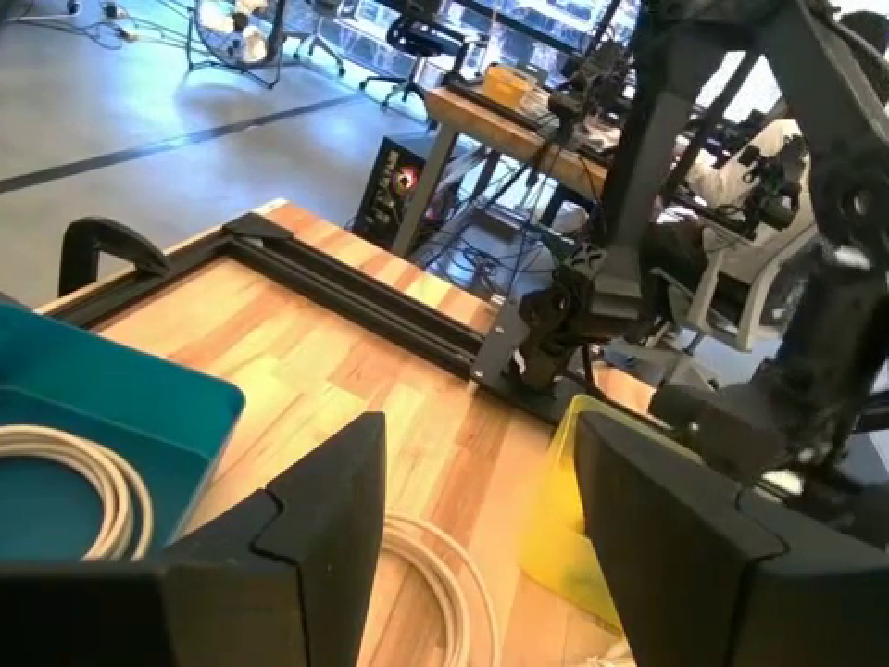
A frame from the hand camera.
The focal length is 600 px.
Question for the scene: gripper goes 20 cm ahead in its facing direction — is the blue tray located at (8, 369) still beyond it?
yes
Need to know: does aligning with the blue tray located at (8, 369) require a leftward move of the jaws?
yes
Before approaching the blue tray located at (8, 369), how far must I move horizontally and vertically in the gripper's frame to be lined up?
30.7 cm to the left, 10.6 cm down
